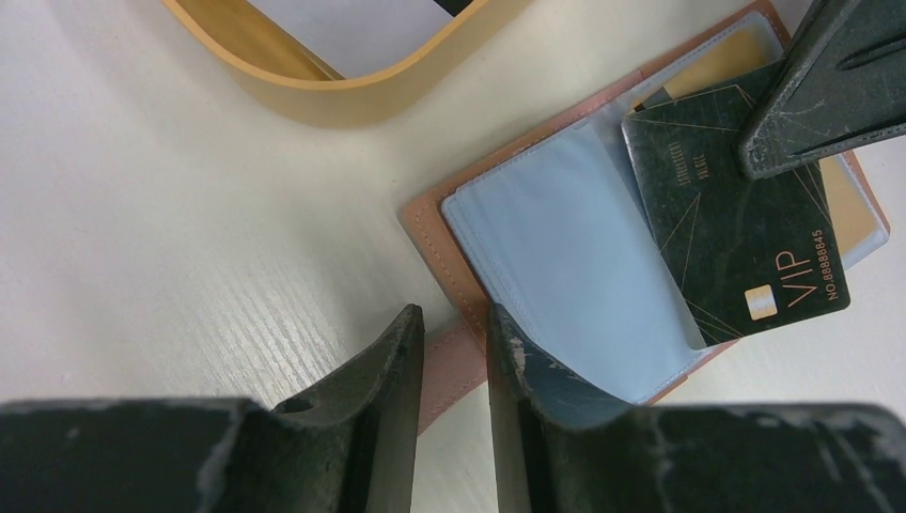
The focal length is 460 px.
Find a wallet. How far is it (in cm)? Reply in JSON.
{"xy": [530, 232], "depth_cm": 15.2}
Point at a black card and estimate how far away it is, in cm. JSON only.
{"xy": [740, 230], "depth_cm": 15.4}
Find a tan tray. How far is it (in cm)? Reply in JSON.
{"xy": [363, 98], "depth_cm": 12.0}
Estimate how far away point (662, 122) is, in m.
0.15
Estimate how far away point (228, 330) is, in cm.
14.5
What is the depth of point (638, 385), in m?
0.16
